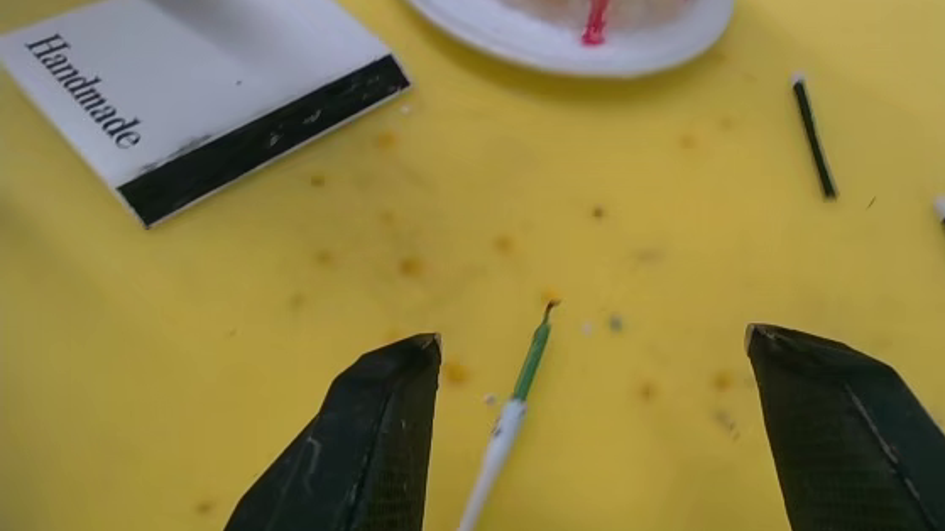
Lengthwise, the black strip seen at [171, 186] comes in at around 8.1 cm.
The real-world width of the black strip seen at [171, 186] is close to 1.1 cm.
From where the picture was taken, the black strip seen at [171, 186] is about 16.3 cm away.
